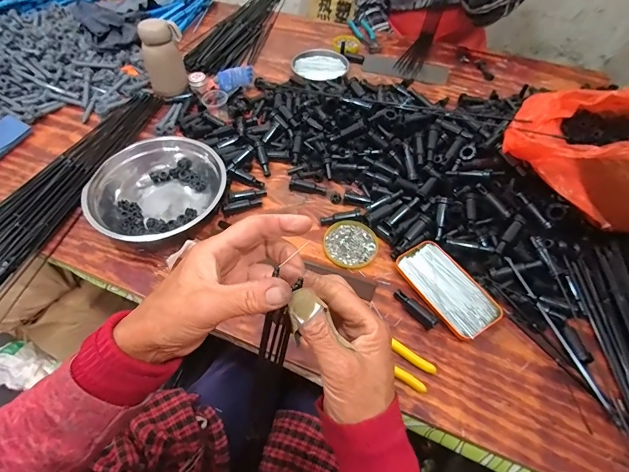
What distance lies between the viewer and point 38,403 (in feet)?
0.877

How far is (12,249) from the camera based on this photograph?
515 mm

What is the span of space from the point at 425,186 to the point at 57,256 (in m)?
0.610

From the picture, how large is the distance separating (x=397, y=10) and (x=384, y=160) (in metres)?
0.797

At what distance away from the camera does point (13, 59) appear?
0.756 m

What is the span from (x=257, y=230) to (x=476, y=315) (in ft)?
1.223

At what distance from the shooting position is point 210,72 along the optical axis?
852mm

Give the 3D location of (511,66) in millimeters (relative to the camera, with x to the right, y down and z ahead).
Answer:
(484, -421, 935)

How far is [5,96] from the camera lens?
0.736 metres

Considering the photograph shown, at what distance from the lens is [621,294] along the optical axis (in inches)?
21.15

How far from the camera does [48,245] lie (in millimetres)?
541

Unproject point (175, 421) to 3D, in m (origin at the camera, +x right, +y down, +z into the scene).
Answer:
(-0.191, 0.254, 0.474)

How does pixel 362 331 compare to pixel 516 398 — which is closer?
pixel 362 331

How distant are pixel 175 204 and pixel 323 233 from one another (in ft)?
0.873

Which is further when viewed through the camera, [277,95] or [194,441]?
[277,95]

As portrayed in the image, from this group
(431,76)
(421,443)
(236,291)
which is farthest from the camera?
(421,443)

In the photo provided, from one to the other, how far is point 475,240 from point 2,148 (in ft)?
2.878

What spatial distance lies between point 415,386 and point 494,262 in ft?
0.722

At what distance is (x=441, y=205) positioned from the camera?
0.567 metres

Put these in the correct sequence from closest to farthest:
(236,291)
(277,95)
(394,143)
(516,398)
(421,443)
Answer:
1. (236,291)
2. (516,398)
3. (394,143)
4. (277,95)
5. (421,443)

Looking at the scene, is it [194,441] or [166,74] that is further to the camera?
[166,74]

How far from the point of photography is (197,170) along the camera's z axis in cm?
65.8

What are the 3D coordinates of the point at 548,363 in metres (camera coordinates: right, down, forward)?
(0.302, 0.165, 0.496)
